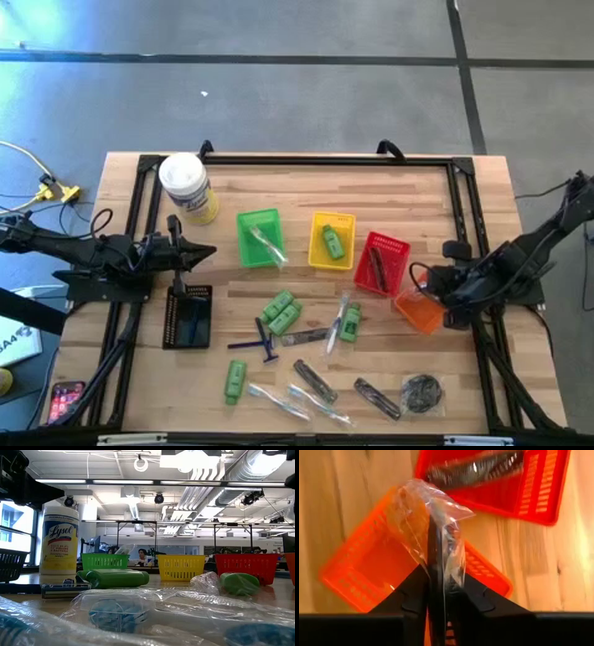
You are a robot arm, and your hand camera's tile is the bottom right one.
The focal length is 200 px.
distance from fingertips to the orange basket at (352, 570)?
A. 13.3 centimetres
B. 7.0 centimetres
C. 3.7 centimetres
A
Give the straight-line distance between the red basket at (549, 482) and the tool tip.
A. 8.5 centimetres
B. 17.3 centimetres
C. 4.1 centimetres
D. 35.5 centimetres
B
